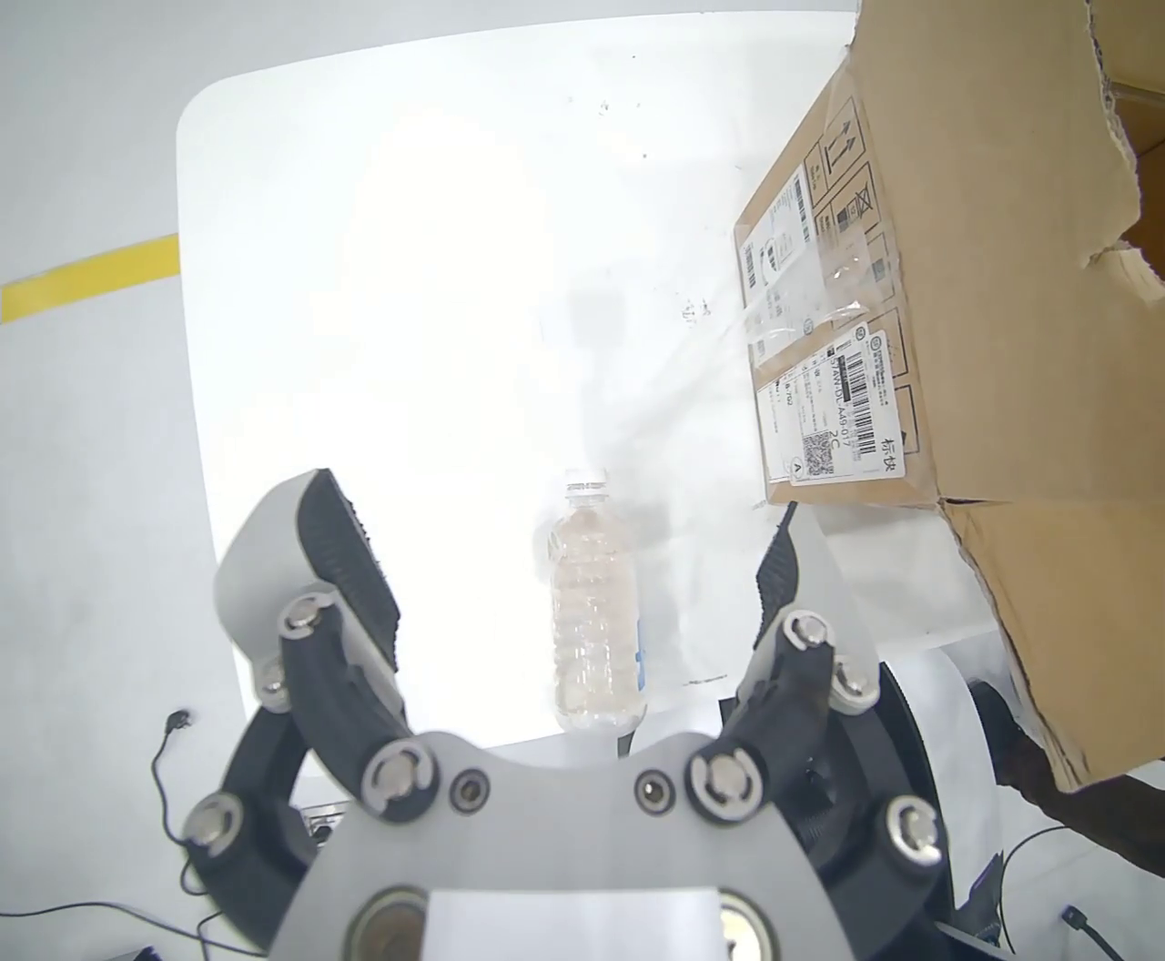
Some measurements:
> How long is the bottle in reality? (in cm)
17.3 cm
> The bottle and the cardboard box: which is further from the camera?
the bottle
> Planning a pinch grasp on the bottle: how wide is it? (in cm)
5.7 cm
